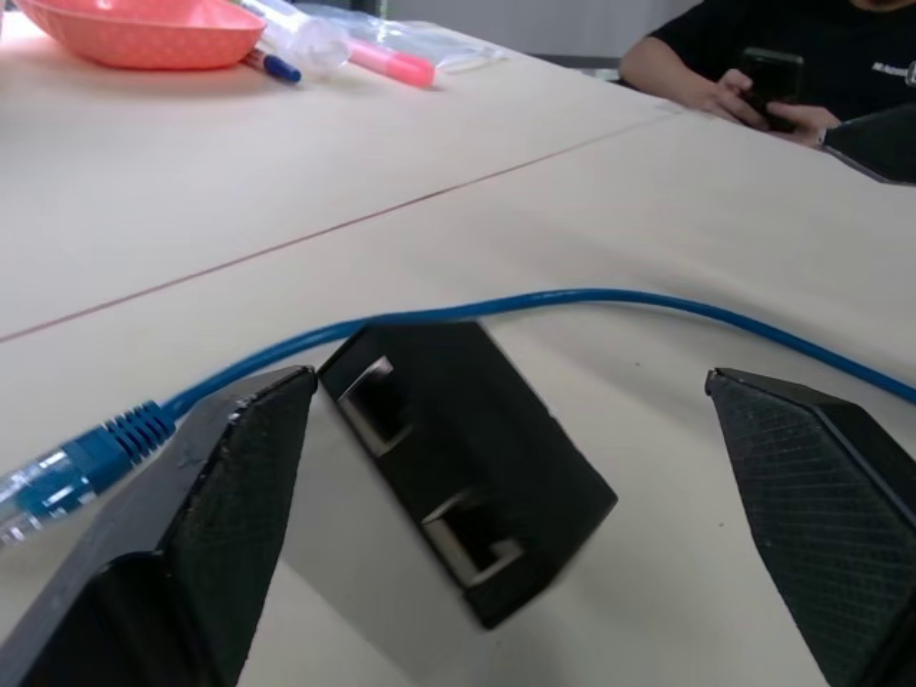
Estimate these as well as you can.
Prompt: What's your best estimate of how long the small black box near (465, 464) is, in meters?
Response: 0.058 m

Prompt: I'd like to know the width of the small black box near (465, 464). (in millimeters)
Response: 34 mm

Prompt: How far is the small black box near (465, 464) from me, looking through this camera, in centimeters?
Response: 10.4 cm

